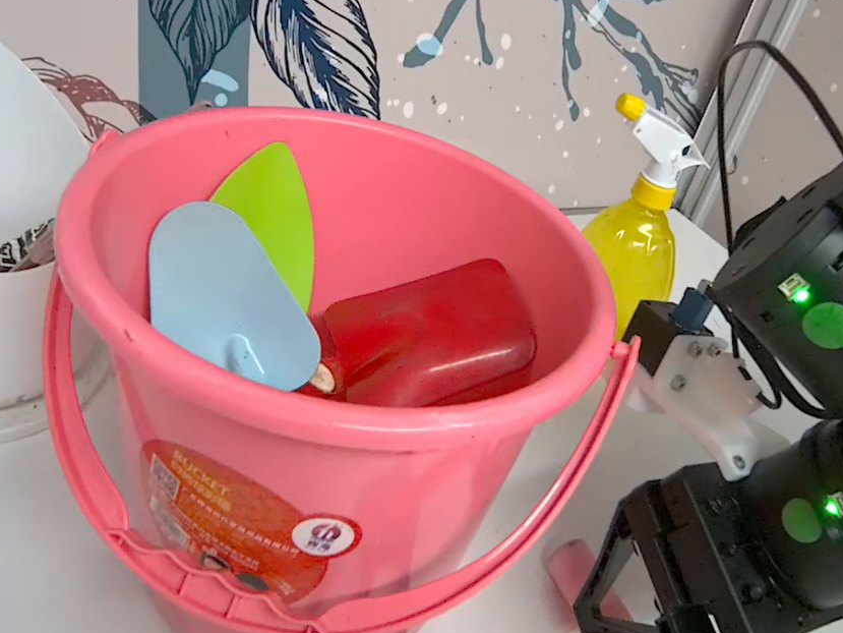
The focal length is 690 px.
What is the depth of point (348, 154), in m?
0.356
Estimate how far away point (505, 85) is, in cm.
71.5
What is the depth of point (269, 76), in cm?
57.9
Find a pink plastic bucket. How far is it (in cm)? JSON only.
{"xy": [366, 488], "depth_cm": 21.3}
